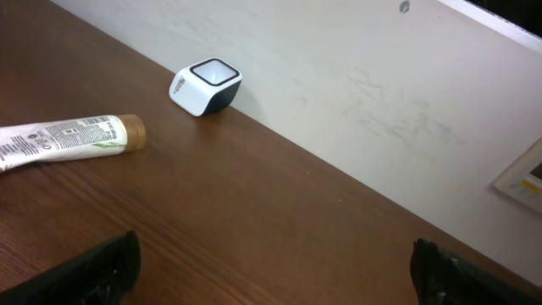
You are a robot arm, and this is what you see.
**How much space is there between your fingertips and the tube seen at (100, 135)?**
I'd put it at 11.2 inches.

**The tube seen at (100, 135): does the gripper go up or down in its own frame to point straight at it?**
You'd move down.

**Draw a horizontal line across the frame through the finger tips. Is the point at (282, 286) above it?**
No.

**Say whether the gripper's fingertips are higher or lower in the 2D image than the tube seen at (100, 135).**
The gripper's fingertips are lower in the 2D image.

